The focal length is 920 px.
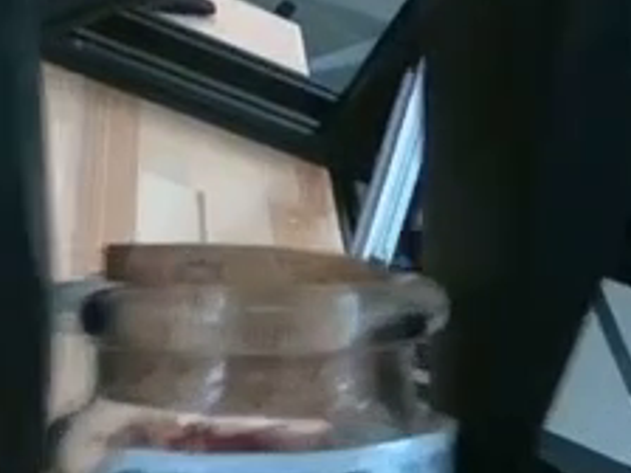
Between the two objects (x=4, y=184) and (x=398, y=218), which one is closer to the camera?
(x=4, y=184)

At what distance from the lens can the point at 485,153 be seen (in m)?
0.09

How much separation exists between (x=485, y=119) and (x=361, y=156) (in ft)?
1.79

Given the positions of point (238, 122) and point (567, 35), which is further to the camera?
point (238, 122)

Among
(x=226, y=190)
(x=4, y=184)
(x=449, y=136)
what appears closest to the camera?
(x=4, y=184)

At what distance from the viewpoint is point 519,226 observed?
8.2cm

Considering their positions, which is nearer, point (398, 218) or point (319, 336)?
point (319, 336)

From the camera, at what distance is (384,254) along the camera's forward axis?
586mm

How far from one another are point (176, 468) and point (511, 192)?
37mm

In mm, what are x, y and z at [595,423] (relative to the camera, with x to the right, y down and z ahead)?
(623, 429, 2203)

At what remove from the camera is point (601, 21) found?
7.8 cm

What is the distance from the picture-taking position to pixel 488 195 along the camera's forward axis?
8.4 centimetres

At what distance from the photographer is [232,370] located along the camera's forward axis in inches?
2.95

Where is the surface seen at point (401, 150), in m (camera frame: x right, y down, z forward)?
(0.050, -0.052, 0.590)

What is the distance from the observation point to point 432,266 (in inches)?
3.64

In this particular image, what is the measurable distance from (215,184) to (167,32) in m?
0.12

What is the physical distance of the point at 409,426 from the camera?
0.08 m

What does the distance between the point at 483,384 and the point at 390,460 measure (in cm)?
1.3

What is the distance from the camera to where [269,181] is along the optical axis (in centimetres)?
59.9

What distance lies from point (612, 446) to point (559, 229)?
2233mm

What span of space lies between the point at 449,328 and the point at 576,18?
28 mm

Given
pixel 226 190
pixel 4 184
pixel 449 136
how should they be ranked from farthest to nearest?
pixel 226 190 > pixel 449 136 > pixel 4 184

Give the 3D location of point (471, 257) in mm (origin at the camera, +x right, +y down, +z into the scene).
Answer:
(14, 2, 86)
